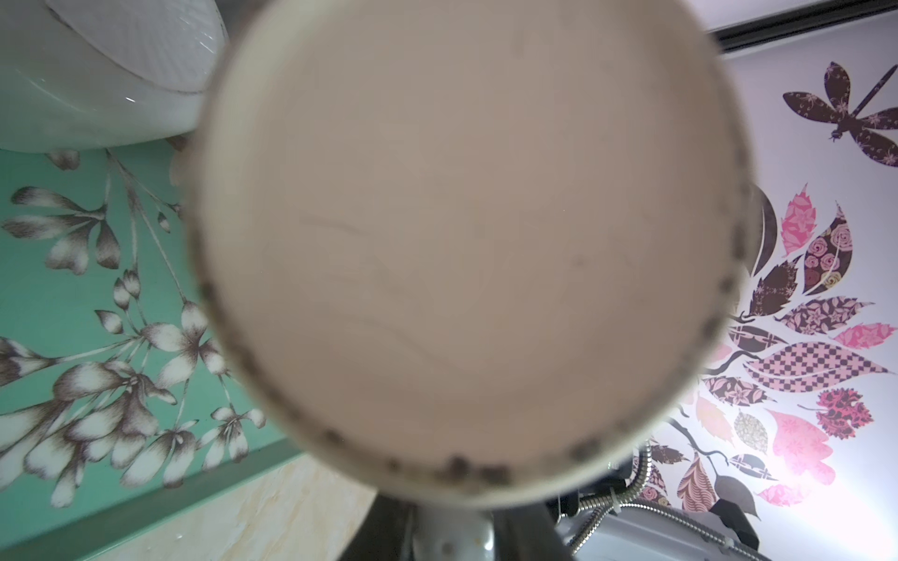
How far in front of the end effector tip, along its axis, is the white ribbed vessel seen at 97,73 in cm? Just the number. -> 5.7
Is the white ribbed vessel seen at 97,73 rightward of where the gripper currently is? Yes or no? -> No.
tell me up or down in the wrist image to point at the white ribbed vessel seen at 97,73 -> up
